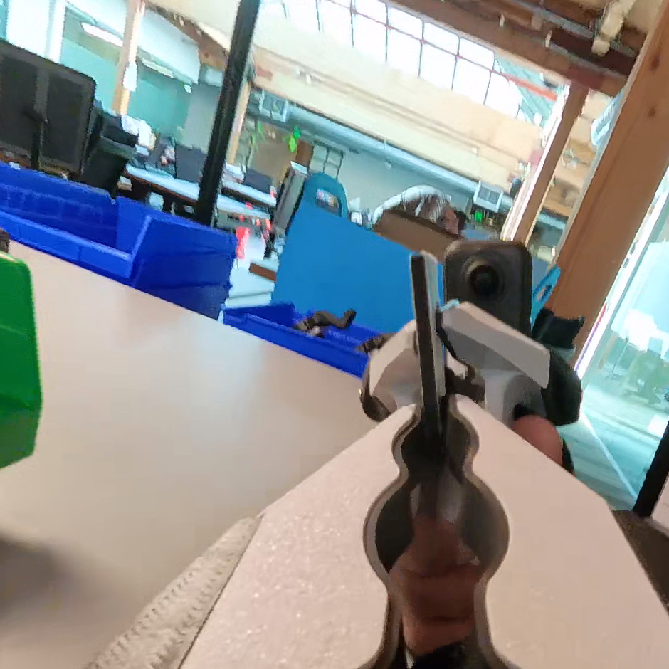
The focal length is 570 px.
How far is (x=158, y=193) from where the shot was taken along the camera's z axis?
164.94 inches

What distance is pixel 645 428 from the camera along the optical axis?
14.125 feet

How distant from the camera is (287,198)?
3.072 metres

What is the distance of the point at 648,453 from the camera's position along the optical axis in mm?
4012

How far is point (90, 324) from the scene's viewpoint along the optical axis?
21.68 inches

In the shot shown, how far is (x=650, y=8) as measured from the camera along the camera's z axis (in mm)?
4763

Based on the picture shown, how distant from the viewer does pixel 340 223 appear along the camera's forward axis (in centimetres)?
94.8
